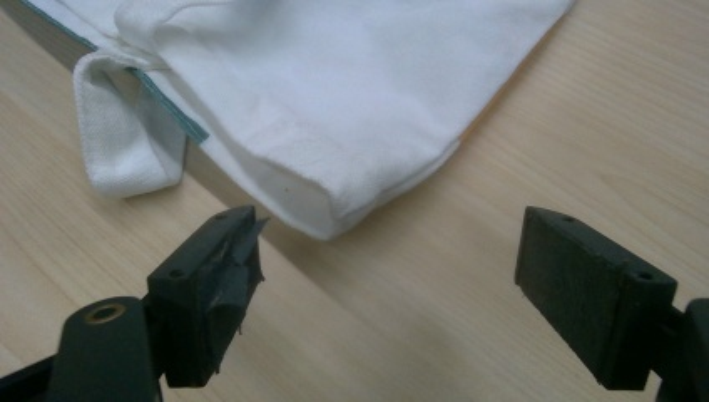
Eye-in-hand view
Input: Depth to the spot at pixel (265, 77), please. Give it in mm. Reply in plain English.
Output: Estimated at 180 millimeters.
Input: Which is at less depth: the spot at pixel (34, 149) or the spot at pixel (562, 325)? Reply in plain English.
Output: It's the spot at pixel (562, 325).
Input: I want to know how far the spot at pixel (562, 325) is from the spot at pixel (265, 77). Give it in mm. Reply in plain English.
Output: roughly 161 millimeters
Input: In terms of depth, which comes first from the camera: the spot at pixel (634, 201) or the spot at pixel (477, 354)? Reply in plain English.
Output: The closer one is the spot at pixel (477, 354).
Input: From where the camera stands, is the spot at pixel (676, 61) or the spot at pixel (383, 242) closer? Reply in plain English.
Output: Closer: the spot at pixel (383, 242)
